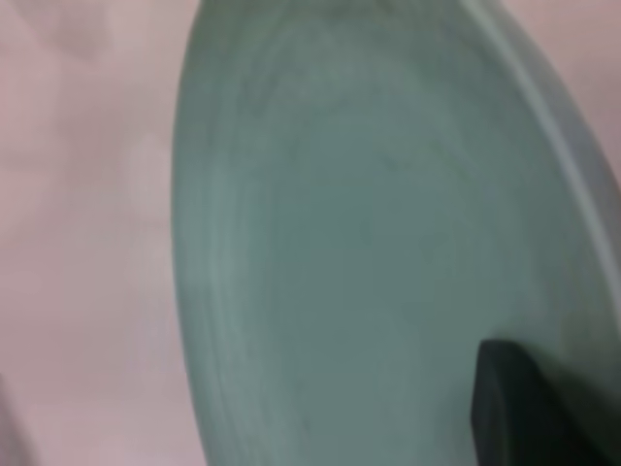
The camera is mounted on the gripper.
Of point <115, 369> and point <70, 132>, the one nearer the lens is point <115, 369>.
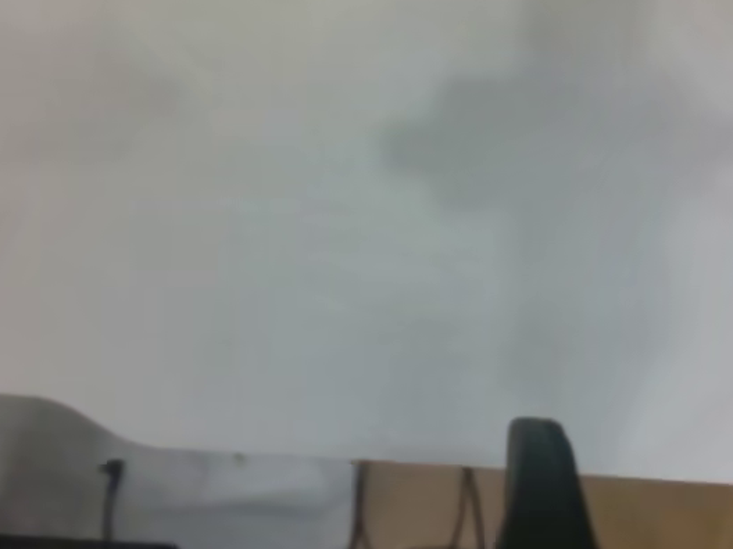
Of point <290, 21> and point <703, 445>, the one nearer the lens is point <290, 21>.
